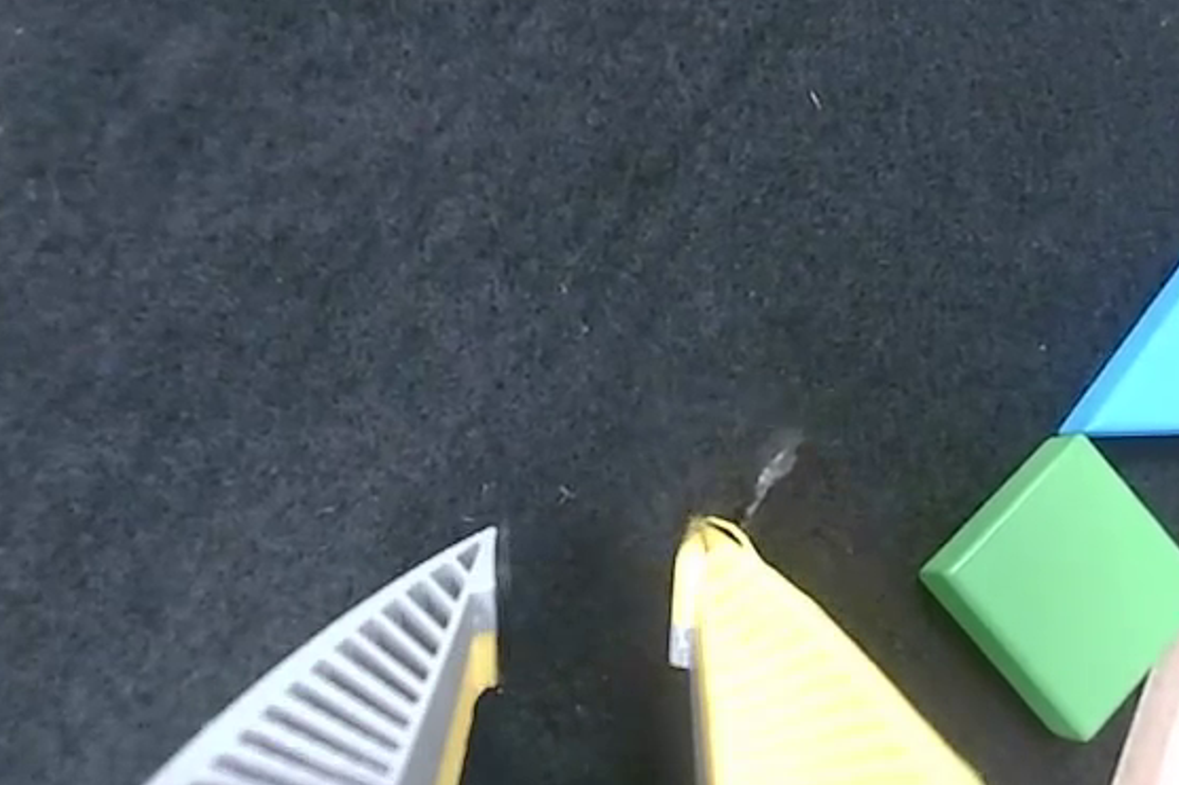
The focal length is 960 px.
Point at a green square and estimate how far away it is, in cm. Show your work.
Pixel: (1061, 578)
Edge pixels: (992, 495), (1144, 672)
Span in pixels = √((1144 − 992)² + (672 − 495)²) = 233 px
Real span ≈ 3.5 cm
Distance from the camera = focal length × real span / span in pixels = 960 × 3.5 / 233 = 14.4 cm
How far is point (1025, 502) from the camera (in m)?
0.151
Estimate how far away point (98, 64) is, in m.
0.143
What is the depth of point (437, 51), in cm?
15.2
